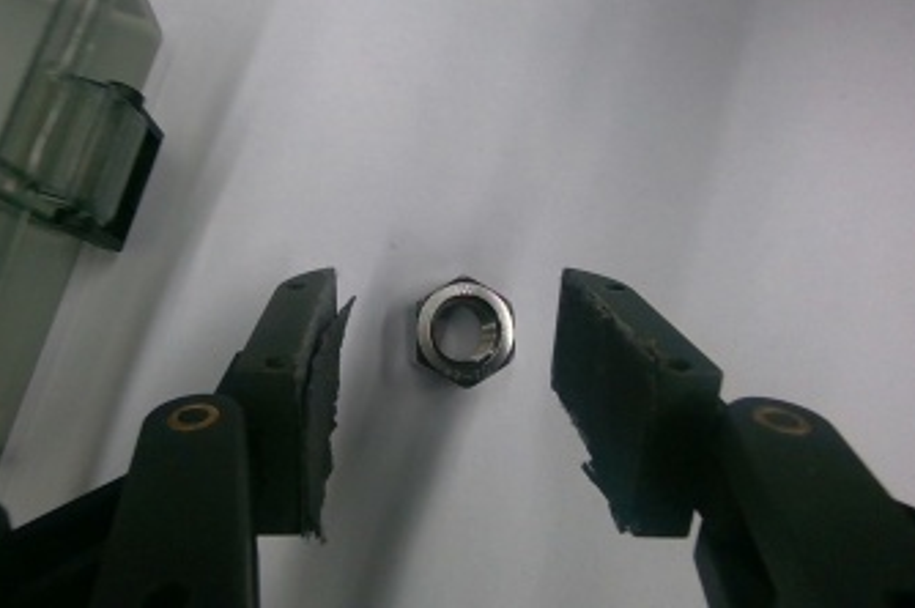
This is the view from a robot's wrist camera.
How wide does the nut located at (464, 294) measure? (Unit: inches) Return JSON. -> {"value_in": 0.8}
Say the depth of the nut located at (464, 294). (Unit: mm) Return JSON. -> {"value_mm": 123}
